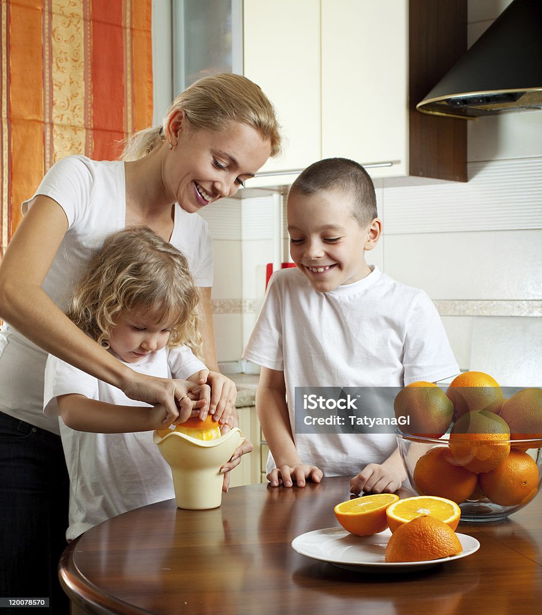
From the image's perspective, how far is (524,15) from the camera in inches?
84.6

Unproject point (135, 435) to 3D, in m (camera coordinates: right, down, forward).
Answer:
(-0.23, 0.21, 1.28)

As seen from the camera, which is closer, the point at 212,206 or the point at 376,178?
the point at 376,178

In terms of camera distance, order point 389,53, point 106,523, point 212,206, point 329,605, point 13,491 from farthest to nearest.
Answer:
point 212,206
point 389,53
point 13,491
point 106,523
point 329,605

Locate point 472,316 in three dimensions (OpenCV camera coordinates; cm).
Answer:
(70, 3, 268)

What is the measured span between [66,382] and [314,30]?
1847mm

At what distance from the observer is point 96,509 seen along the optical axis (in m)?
1.25

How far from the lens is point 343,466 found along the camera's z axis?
146 cm

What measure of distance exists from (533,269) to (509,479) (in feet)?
5.78

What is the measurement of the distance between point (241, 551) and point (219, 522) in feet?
0.47

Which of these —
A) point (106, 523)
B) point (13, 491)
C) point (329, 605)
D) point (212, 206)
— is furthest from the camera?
point (212, 206)

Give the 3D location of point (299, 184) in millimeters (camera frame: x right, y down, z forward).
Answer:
(56, -238, 1483)

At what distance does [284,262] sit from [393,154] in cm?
82

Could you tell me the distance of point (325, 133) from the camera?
2.62 metres

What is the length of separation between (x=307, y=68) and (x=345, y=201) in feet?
4.41

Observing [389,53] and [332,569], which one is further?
[389,53]

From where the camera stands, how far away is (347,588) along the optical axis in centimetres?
76

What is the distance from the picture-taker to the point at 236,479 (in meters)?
2.61

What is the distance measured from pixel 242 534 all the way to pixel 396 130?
1.77 metres

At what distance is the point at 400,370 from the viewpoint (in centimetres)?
147

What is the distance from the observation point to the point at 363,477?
117cm

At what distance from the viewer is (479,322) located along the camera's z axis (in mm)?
2523

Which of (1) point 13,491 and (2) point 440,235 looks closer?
(1) point 13,491
